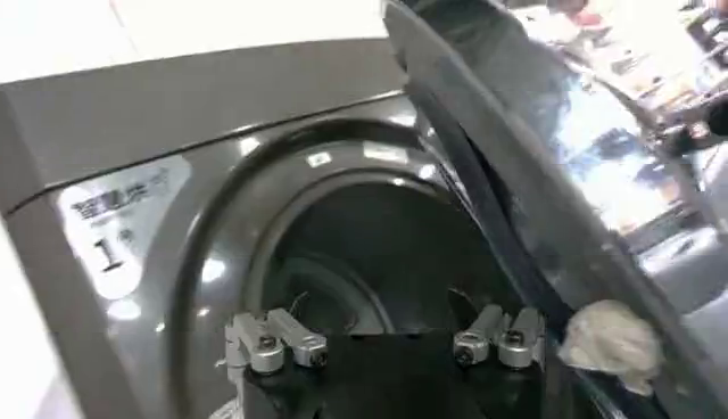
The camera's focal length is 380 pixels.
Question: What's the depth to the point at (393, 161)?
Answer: The camera is 56.1cm from the point at (393, 161).

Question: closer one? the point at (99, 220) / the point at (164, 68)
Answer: The point at (99, 220) is closest.

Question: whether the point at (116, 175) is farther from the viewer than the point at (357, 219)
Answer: No.

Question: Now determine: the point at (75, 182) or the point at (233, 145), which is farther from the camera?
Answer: The point at (233, 145) is the farther one.

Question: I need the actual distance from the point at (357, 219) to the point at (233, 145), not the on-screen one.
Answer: 18.6cm or so.

